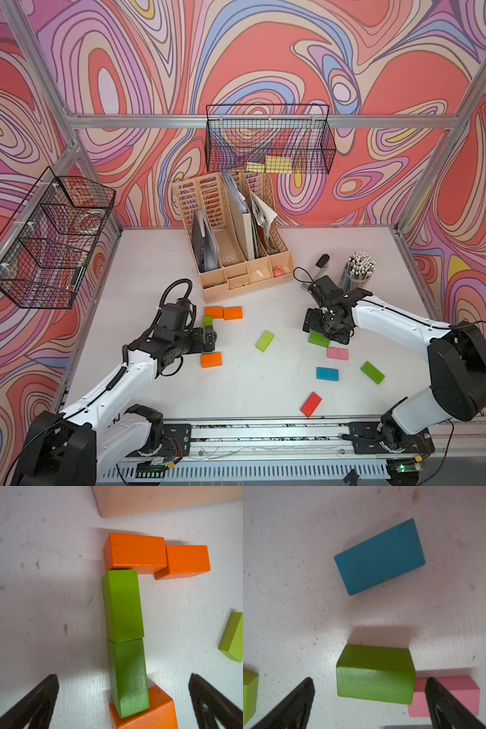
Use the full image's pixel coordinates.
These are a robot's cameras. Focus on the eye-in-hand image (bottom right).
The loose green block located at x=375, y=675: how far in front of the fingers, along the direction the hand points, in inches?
About 0.4 inches along the axis.
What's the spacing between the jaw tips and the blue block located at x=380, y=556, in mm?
84 millimeters away.
